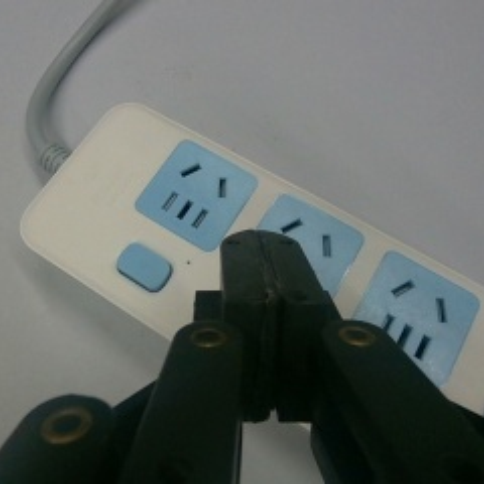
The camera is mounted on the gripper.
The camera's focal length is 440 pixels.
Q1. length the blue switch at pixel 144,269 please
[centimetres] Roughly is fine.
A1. 2 cm.

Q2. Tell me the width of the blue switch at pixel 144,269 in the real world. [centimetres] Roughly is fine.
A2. 1 cm.

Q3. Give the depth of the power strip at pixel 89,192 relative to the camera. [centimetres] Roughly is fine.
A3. 16 cm.

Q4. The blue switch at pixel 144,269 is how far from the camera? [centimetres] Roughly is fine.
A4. 15 cm.

